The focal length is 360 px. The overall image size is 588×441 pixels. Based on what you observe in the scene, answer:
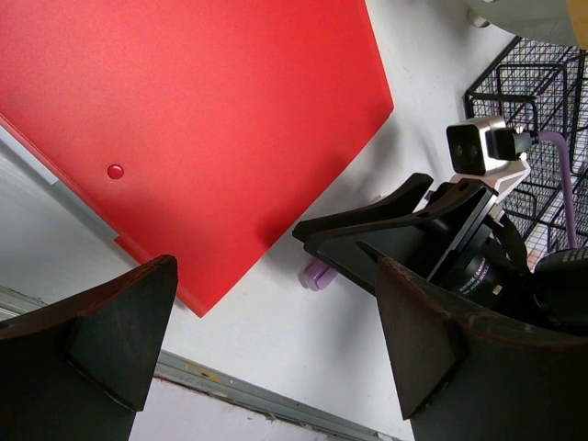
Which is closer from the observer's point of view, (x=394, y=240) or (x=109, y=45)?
(x=109, y=45)

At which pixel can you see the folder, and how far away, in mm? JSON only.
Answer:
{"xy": [185, 110], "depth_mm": 204}

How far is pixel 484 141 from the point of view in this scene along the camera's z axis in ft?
0.860

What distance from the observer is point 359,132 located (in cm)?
30.3

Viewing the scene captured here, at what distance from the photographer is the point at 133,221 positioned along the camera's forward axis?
20.2 cm

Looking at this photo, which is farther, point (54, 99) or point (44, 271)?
point (44, 271)

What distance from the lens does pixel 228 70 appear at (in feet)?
0.705

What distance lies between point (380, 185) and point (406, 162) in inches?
1.63

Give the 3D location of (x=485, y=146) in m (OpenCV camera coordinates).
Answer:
(0.146, -0.057, 0.263)

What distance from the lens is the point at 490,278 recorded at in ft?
0.840

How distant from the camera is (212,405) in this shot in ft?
1.011

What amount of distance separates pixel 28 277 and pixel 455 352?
0.214 metres

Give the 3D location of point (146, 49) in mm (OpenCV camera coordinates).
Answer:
(-72, -90, 183)

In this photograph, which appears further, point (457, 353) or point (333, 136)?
point (333, 136)

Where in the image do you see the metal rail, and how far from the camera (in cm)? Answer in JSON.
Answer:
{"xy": [230, 387], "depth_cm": 32.3}

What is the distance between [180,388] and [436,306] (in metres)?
0.252

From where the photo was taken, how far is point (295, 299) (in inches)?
13.20

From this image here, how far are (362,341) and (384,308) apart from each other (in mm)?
325

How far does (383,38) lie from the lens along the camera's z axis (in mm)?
296
